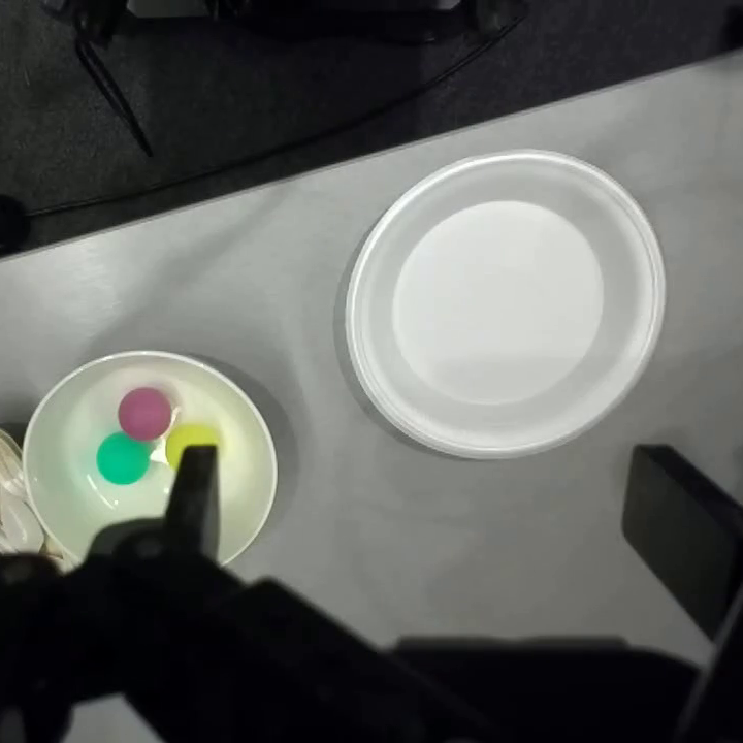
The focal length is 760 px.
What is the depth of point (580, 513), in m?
0.612
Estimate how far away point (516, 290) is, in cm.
55.6
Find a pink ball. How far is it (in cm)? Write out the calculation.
Position in the image: (144, 412)
Endpoints: (133, 438), (158, 388)
Size in the image = √((158 - 133)² + (438 - 388)²) = 56 px
Real size ≈ 4.1 cm
Distance = focal length · real size / size in the image = 760 · 4.1 / 56 = 55.6 cm
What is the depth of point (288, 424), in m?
0.597
